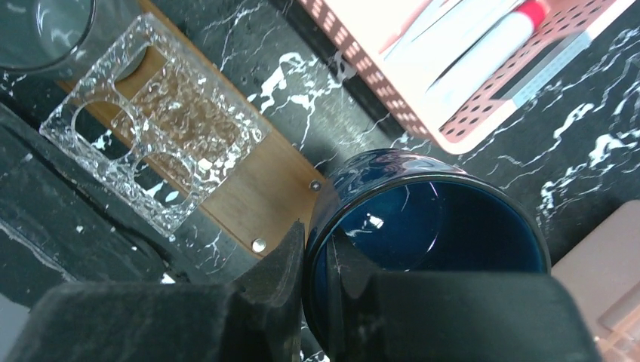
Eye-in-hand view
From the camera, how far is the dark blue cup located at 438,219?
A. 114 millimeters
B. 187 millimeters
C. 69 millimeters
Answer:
B.
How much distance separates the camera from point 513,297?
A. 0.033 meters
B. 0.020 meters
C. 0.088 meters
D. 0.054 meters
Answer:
A.
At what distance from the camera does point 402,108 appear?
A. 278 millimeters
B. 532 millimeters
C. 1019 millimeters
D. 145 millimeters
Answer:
A.
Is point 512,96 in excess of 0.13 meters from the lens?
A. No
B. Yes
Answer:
B.
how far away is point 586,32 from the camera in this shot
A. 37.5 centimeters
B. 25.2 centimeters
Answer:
B.
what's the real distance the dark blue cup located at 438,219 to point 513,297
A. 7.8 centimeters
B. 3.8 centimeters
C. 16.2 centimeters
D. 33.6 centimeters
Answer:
C.
